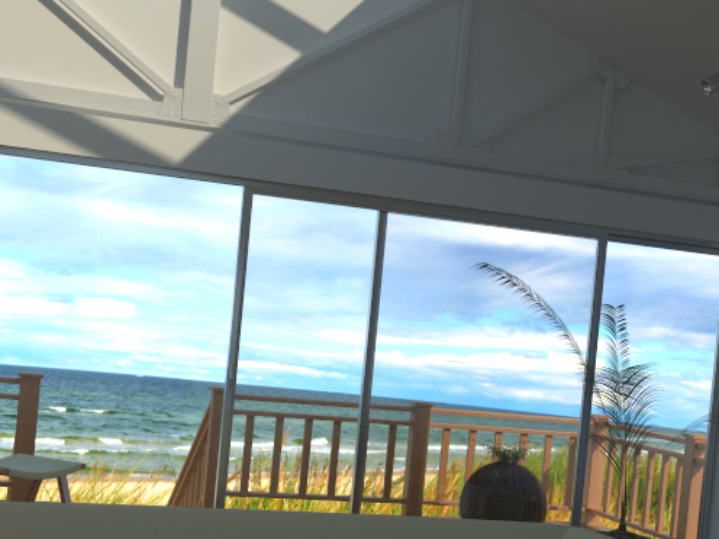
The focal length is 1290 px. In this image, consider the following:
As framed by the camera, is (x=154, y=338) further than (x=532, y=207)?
Yes

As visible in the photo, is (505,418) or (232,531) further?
(505,418)

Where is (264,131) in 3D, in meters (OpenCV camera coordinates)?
(-0.47, -0.70, 6.70)

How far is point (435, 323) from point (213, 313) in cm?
653

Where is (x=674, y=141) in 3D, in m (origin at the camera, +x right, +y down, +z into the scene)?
(1.83, -0.75, 7.38)

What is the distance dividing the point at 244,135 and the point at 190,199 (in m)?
6.57

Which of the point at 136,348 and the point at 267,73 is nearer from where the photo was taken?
the point at 267,73

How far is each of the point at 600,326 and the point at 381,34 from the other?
203 cm

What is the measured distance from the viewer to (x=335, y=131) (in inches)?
268

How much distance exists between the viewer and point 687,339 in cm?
741

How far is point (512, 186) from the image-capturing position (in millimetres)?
7002

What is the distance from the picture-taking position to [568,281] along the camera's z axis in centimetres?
716

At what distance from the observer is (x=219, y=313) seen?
13.2m

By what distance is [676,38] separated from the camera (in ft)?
21.3

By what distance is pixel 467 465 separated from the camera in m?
6.98

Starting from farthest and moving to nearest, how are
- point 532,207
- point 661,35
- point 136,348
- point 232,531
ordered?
point 136,348
point 532,207
point 661,35
point 232,531

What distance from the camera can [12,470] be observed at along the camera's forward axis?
6726 mm

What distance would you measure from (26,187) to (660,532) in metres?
7.71

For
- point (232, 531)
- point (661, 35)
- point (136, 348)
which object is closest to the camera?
point (232, 531)

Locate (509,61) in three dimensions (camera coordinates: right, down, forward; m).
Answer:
(0.83, -1.14, 7.12)

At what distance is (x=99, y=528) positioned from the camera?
4112mm

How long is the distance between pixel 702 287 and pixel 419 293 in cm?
177

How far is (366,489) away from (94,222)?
22.6ft
